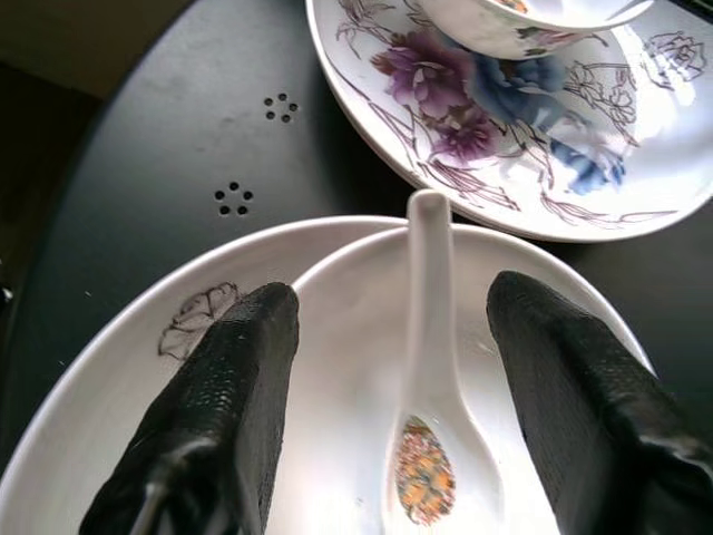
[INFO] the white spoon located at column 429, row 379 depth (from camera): 5.9 in
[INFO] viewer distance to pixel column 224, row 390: 2.4 in
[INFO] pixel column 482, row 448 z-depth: 5.9 in
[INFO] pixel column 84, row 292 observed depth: 6.8 in
